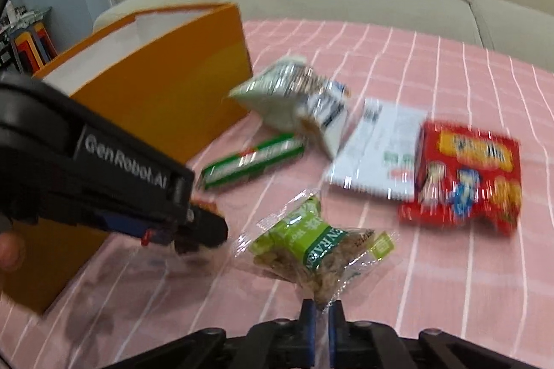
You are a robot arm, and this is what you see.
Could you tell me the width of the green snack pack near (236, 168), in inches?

0.8 in

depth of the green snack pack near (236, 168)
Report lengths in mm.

231 mm

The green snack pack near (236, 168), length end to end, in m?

0.088 m

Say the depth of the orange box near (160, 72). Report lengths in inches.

7.6 in

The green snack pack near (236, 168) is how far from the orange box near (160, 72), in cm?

9.9 cm

